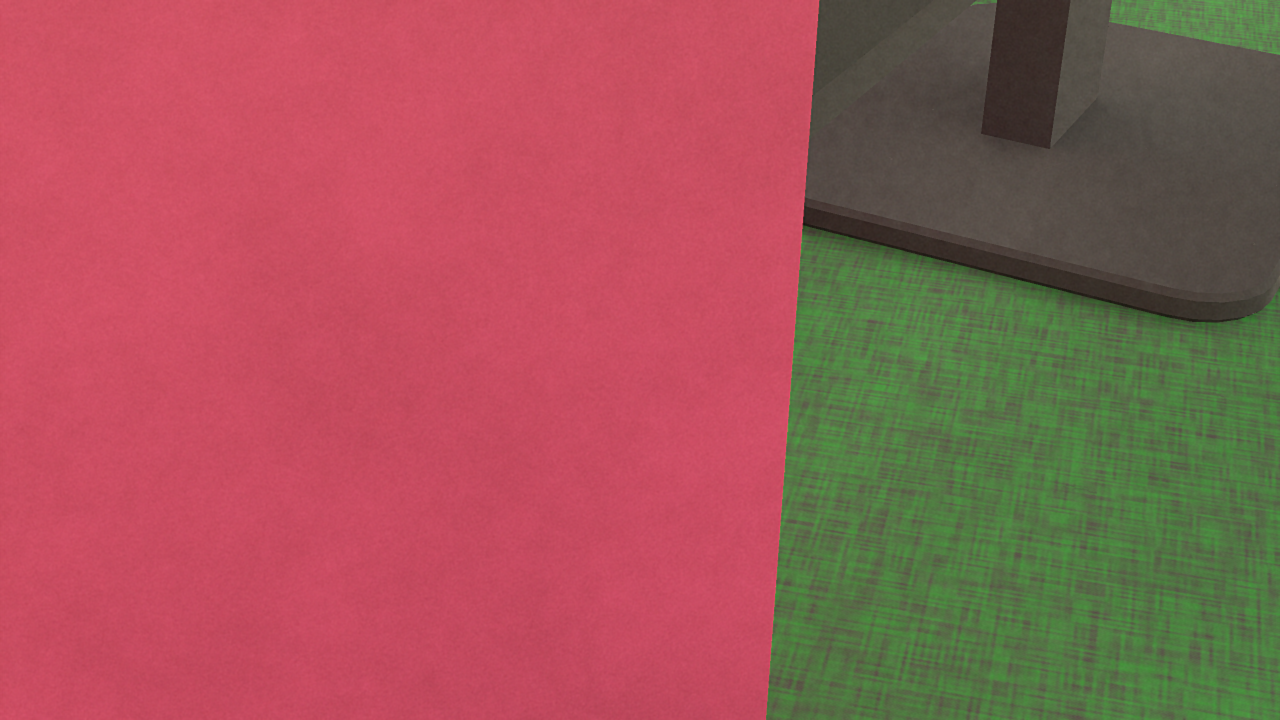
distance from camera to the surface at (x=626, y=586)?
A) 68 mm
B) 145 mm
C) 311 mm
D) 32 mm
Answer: C)
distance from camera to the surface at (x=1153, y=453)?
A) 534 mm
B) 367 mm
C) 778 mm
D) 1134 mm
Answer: A)
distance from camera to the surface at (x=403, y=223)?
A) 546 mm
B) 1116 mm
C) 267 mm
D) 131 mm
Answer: C)
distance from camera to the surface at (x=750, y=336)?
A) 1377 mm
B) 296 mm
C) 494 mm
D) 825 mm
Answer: B)
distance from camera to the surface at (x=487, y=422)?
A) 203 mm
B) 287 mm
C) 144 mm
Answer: B)
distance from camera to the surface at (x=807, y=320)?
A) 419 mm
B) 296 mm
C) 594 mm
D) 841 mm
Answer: C)
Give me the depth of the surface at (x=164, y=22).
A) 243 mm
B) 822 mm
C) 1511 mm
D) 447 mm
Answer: A)
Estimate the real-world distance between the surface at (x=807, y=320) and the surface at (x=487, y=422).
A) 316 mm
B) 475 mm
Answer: A)
